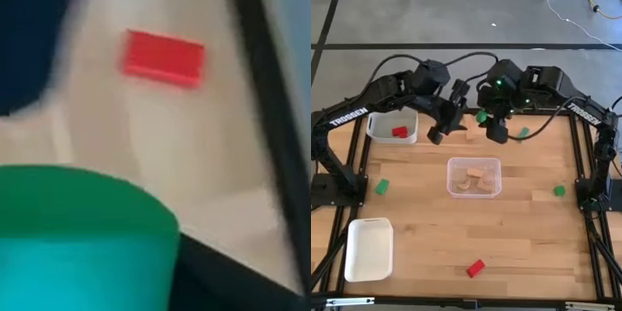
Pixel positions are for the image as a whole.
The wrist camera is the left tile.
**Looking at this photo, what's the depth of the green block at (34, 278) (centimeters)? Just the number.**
9.0

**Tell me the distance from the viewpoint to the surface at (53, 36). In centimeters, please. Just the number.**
8.0

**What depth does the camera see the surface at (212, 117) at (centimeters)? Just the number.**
49.1

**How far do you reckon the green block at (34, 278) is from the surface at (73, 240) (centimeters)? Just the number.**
0.8

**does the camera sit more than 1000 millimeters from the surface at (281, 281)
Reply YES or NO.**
NO.

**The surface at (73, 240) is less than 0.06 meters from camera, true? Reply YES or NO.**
NO.

